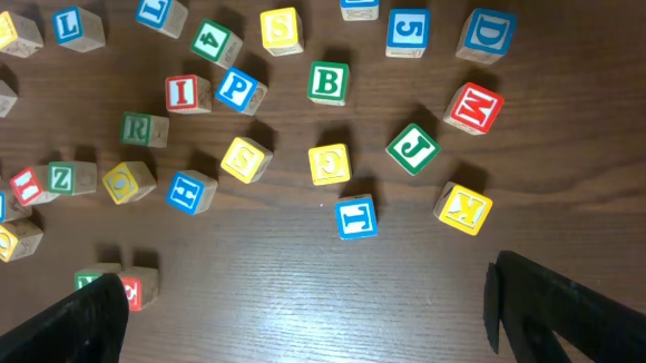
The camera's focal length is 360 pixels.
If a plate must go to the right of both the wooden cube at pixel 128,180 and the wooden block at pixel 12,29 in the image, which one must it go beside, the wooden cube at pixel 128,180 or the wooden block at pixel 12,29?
the wooden cube

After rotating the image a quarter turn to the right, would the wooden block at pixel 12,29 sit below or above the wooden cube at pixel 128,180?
above

